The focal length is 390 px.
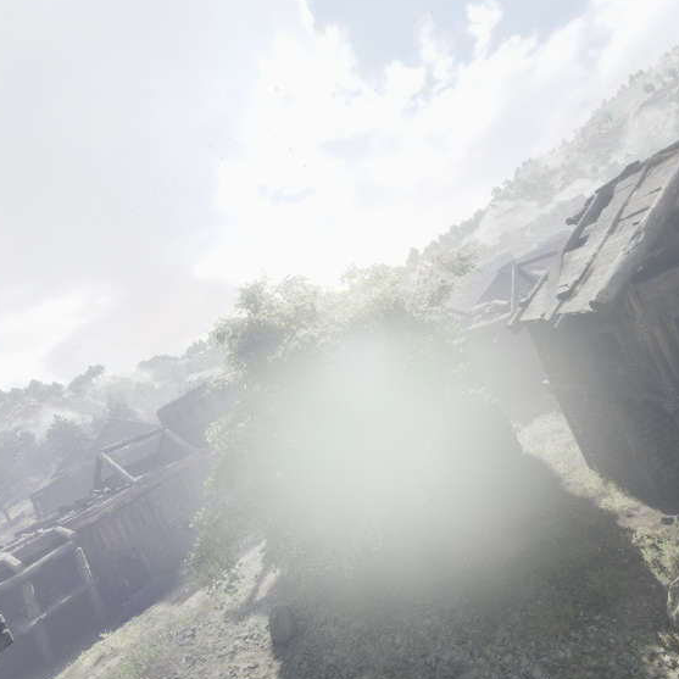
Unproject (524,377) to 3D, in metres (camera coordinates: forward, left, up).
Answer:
(28.81, -13.94, -2.80)

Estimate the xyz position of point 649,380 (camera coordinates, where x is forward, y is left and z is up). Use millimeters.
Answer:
(10319, -8435, -1118)

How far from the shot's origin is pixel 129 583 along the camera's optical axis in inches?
1049

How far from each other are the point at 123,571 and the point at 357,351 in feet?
94.2

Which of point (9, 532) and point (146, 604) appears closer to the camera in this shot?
point (146, 604)

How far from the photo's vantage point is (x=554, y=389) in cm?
1464

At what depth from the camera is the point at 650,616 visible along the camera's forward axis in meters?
8.68

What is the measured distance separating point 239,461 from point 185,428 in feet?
88.6

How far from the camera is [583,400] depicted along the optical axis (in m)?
13.2

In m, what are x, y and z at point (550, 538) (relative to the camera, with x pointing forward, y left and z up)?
(12.36, -6.70, -6.27)

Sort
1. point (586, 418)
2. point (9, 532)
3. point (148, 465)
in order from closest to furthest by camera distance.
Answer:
point (586, 418) → point (148, 465) → point (9, 532)

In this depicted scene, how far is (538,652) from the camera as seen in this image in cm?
916

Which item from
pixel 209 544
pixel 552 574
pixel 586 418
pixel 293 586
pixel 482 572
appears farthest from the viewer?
pixel 293 586

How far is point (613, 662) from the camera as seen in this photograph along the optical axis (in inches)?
319

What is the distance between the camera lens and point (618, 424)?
39.2ft

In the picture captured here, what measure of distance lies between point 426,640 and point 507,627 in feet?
7.42

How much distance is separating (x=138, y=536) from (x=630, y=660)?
26.2m

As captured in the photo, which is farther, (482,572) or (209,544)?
(482,572)

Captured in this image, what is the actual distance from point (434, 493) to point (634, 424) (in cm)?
932

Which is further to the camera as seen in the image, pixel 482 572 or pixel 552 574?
pixel 482 572

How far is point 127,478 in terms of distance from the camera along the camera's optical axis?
90.4ft

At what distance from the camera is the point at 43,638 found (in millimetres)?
19729

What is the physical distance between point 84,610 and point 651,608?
26.7 meters
